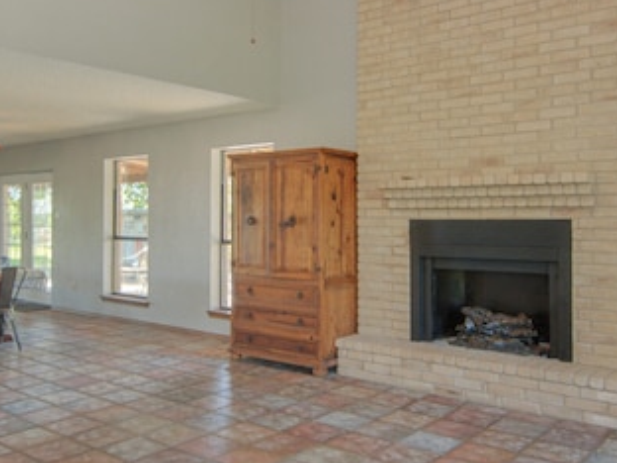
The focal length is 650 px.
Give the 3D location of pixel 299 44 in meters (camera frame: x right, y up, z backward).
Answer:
(-0.09, 1.75, -6.08)

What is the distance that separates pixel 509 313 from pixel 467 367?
0.78 meters

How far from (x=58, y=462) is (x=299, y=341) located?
243 centimetres

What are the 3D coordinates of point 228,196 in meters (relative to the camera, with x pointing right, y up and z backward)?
(-0.87, 0.37, -6.92)

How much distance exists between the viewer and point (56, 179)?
8751 millimetres

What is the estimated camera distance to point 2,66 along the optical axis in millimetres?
4418

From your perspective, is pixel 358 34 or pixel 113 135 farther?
pixel 113 135

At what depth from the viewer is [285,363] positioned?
18.4 ft

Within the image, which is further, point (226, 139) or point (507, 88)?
point (226, 139)

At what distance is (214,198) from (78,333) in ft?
6.91

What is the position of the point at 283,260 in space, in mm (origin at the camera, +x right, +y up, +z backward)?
(-219, -241, -5489)

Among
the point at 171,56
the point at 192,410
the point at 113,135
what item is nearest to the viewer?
the point at 192,410

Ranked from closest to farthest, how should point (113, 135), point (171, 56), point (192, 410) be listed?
point (192, 410), point (171, 56), point (113, 135)

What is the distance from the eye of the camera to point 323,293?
532 centimetres

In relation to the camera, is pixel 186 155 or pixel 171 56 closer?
pixel 171 56

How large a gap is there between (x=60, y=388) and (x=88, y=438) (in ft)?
3.93

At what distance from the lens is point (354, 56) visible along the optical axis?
5.73 meters

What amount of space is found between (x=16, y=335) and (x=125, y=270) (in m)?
2.04

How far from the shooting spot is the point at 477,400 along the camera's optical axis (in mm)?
4650

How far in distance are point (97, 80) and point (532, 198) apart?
3372 millimetres

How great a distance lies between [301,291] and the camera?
5.40m

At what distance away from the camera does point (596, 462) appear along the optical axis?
358cm

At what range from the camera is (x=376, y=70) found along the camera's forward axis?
5.54m
